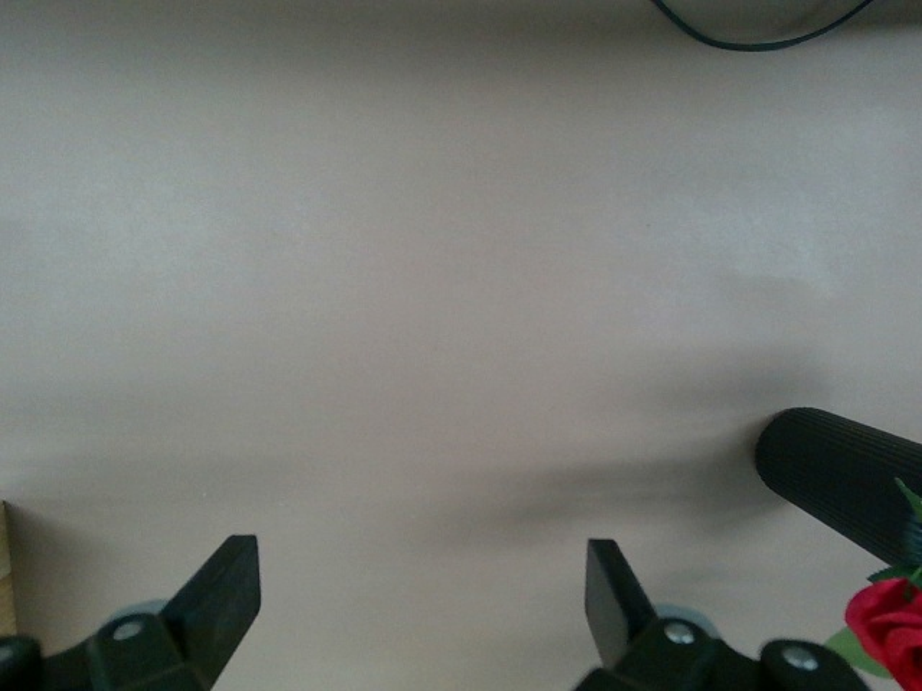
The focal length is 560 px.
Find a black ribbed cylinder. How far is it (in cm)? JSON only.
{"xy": [844, 474], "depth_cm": 43.1}
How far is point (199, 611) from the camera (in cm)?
11.5
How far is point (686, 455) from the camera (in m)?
0.56
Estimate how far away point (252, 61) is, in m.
0.50
